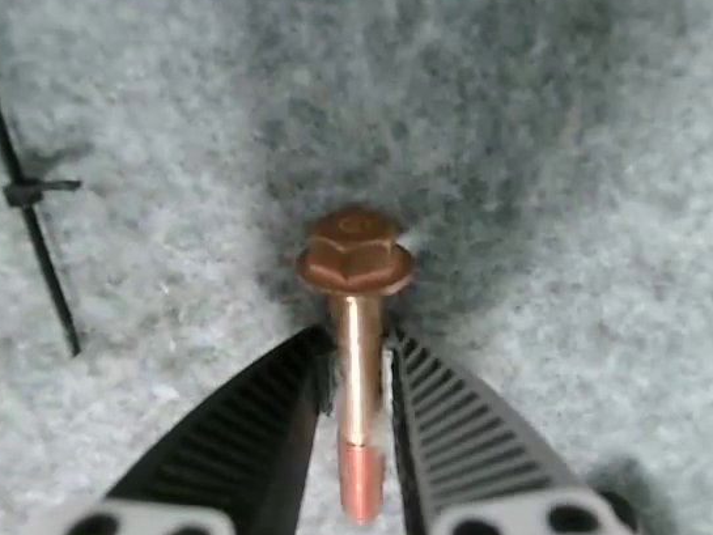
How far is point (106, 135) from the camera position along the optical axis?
121 millimetres

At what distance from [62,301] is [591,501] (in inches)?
4.54

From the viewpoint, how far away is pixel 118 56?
115 mm

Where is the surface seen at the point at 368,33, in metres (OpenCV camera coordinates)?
(0.002, -0.045, 0.112)

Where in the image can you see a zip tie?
[30, 189]

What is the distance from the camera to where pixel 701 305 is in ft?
0.43

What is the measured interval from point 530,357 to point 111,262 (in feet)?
0.32

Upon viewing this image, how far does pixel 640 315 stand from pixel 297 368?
0.08 meters

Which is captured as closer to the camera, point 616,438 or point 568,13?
point 568,13

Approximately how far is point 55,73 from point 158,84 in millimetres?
20

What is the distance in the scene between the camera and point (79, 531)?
74 mm

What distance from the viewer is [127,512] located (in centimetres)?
7.6

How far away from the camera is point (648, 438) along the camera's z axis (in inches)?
5.80

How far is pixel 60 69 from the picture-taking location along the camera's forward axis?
11.6 cm

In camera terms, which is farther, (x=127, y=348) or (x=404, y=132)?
(x=127, y=348)

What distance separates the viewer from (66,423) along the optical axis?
15.0cm

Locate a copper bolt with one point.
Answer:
(353, 260)

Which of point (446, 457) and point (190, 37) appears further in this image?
point (190, 37)

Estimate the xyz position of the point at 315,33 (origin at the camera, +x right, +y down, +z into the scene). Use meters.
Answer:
(-0.008, -0.045, 0.113)
